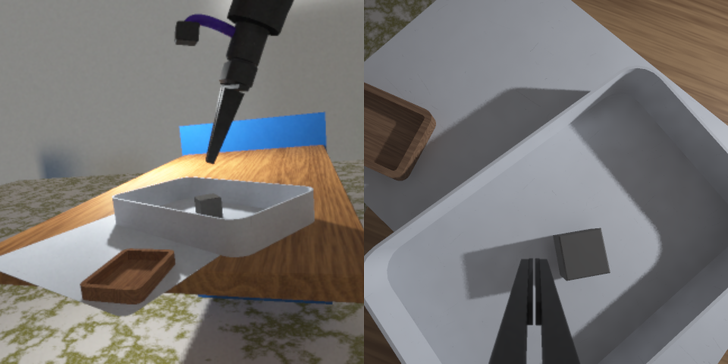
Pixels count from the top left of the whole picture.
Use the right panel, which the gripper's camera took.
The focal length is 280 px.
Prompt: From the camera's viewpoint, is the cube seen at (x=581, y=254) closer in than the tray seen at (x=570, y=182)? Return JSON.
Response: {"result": true}

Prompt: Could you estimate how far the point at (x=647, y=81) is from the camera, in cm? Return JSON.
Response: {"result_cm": 25.7}

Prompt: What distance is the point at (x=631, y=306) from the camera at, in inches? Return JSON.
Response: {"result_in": 9.8}

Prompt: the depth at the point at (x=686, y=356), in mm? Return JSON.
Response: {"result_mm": 249}

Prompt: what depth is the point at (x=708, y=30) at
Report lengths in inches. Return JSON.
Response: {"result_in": 12.3}

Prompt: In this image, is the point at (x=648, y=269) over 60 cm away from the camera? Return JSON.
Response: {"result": false}

